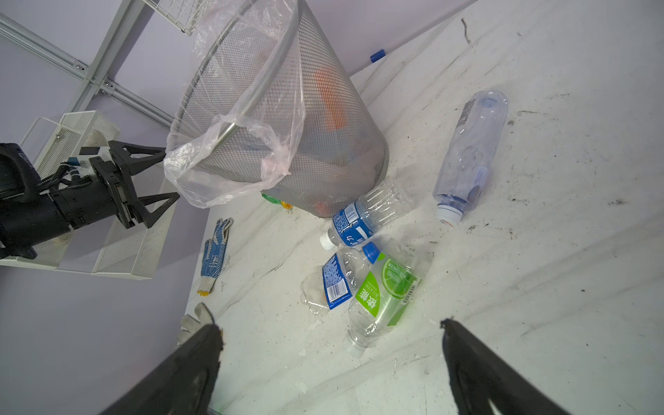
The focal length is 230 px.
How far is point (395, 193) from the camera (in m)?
0.350
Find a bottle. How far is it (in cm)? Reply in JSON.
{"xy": [473, 144], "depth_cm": 31.3}
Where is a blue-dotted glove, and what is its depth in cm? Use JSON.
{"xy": [215, 245], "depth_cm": 70.0}
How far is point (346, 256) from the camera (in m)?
0.380
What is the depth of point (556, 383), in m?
0.233
